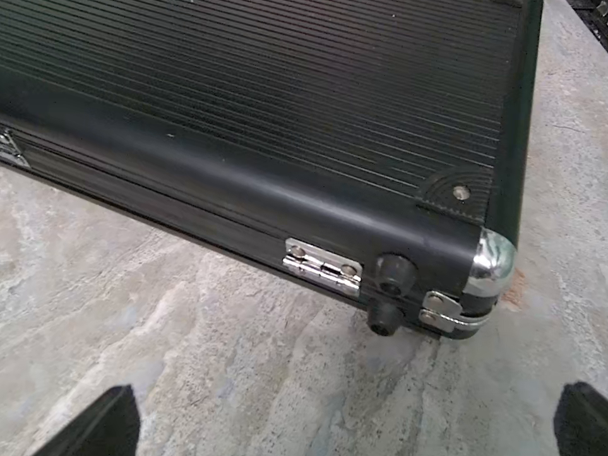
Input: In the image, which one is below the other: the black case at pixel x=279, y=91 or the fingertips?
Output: the fingertips
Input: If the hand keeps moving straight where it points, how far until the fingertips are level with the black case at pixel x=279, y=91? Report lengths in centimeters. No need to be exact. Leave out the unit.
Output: 12
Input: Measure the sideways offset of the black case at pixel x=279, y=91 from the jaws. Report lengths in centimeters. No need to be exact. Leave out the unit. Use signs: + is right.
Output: -3
